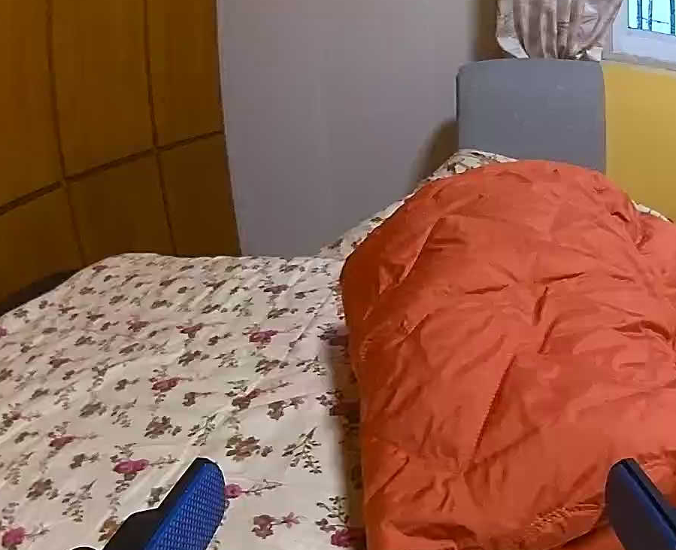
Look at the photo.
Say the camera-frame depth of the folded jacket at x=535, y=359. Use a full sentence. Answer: Seen from the camera, the folded jacket at x=535, y=359 lies at a depth of 214 millimeters.
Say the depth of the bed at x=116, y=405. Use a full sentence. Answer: Seen from the camera, the bed at x=116, y=405 lies at a depth of 402 millimeters.
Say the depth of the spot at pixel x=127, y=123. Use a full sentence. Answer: Seen from the camera, the spot at pixel x=127, y=123 lies at a depth of 1289 millimeters.
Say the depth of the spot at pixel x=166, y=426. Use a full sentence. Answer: Seen from the camera, the spot at pixel x=166, y=426 lies at a depth of 364 millimeters.
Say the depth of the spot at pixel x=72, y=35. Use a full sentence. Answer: Seen from the camera, the spot at pixel x=72, y=35 lies at a depth of 1016 millimeters.
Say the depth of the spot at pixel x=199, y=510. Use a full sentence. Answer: Seen from the camera, the spot at pixel x=199, y=510 lies at a depth of 95 millimeters.
